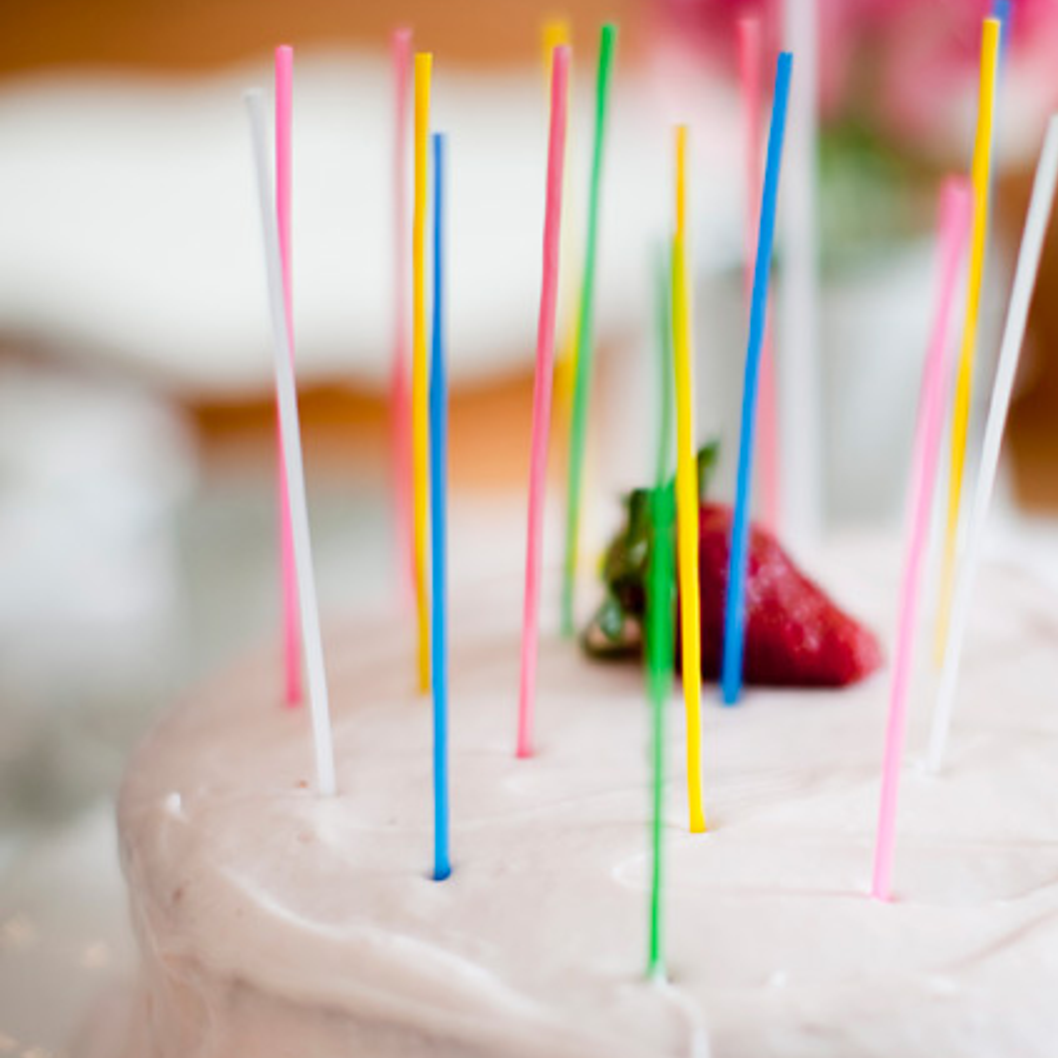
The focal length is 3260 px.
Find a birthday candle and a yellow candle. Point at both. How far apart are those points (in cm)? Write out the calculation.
Birthday candle: pixel (438, 534), depth ≈ 56.7 cm
Yellow candle: pixel (689, 498), depth ≈ 57.2 cm
Difference in the image plane ≈ 4.4 cm
Depth difference = 57.2 − 56.7 = 0.5 cm
Total distance = √(difference in the image plane² + depth difference²) = √(4.4² + 0.5²) = 4.4 cm
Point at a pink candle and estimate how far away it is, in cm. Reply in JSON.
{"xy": [921, 521], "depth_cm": 59.5}
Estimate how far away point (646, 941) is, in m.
0.553
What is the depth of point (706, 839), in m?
0.581
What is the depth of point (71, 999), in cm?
66.5
